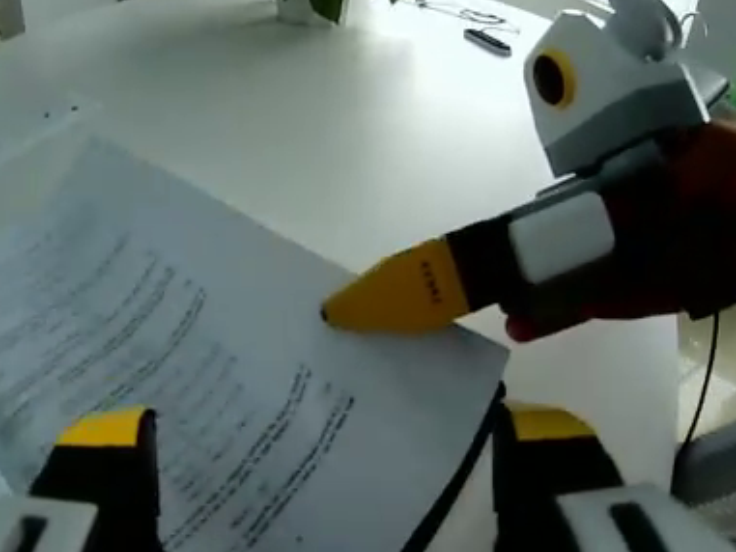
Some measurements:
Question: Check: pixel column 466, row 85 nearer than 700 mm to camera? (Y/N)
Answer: Y

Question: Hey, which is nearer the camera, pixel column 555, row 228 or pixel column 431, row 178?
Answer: pixel column 555, row 228

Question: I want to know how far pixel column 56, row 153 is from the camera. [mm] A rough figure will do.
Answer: 271

